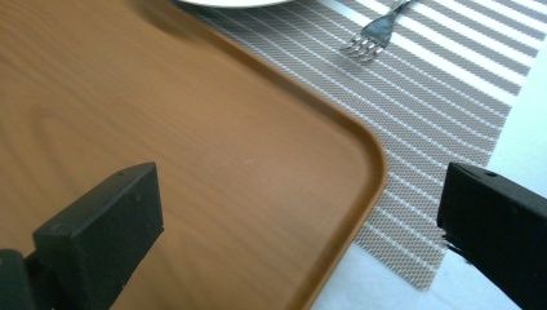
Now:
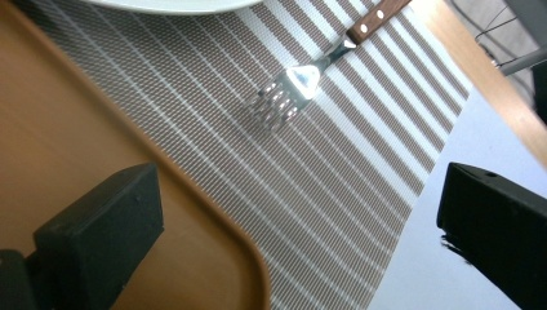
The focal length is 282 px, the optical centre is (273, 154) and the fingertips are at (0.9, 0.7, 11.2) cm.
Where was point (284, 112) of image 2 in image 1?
[370, 54]
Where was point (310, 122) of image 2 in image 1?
[392, 56]
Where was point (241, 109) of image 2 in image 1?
[338, 57]
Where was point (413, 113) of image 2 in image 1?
[492, 32]
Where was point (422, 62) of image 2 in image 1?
out of view
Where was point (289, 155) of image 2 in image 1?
[381, 80]
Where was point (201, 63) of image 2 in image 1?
[306, 37]
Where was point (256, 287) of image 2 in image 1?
[376, 162]
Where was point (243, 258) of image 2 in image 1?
[363, 144]
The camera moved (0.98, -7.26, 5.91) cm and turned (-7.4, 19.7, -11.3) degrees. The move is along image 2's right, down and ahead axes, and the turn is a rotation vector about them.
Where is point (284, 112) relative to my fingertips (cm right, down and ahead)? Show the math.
In image 1: (370, 54)
Lens distortion: small
Without the rotation = (370, 54) rotated by (7.4, -19.7, 11.3) degrees = (293, 31)
Parallax in y = 31 - 112 = -81 px
Pixels from centre = 31 - 154 = -123 px
Depth = (focal length * move down - pixels from centre * move ahead) / parallax = (282 * (-7.26) - (-123) * 5.91) / (-81) = (-2047.32 - (-726.93)) / (-81) = -1320.39 / (-81) = 16.3 cm
Right of the camera = (x - centre x) * depth / focal length = (284 - 273) * 16.3 / 282 = 0.6 cm
Down from the camera = (y - centre y) * depth / focal length = (112 - 154) * 16.3 / 282 = -2.4 cm
From the fingertips = (right, down, depth) - fingertips = (0.6, -2.4, 16.3) - (0.9, 0.7, 11.2) = (-0.3, -3.1, 5.1) cm
Between the fingers? no
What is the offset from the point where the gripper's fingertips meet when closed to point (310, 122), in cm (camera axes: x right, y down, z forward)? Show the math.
In image 1: (392, 56)
Lens distortion: small
Without the rotation = (392, 56) rotated by (7.4, -19.7, 11.3) degrees = (311, 40)
Parallax in y = 40 - 122 = -82 px
Pixels from centre = 40 - 154 = -114 px
Depth = (focal length * move down - pixels from centre * move ahead) / parallax = (282 * (-7.26) - (-114) * 5.91) / (-82) = (-2047.32 - (-673.74)) / (-82) = -1373.58 / (-82) = 16.8 cm
Right of the camera = (x - centre x) * depth / focal length = (310 - 273) * 16.8 / 282 = 2.2 cm
Down from the camera = (y - centre y) * depth / focal length = (122 - 154) * 16.8 / 282 = -1.9 cm
From the fingertips = (right, down, depth) - fingertips = (2.2, -1.9, 16.8) - (0.9, 0.7, 11.2) = (1.3, -2.6, 5.6) cm
Between the fingers? no
